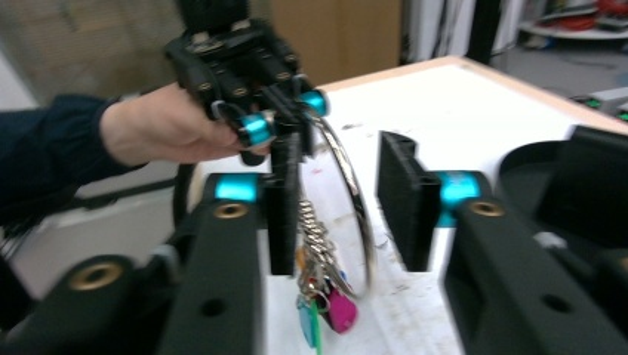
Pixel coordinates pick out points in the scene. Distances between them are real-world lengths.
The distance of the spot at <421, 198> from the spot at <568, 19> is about ten feet.
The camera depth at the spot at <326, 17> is six feet.
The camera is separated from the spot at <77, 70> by six feet.
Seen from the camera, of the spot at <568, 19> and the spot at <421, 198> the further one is the spot at <568, 19>.
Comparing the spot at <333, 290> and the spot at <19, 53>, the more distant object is the spot at <19, 53>.
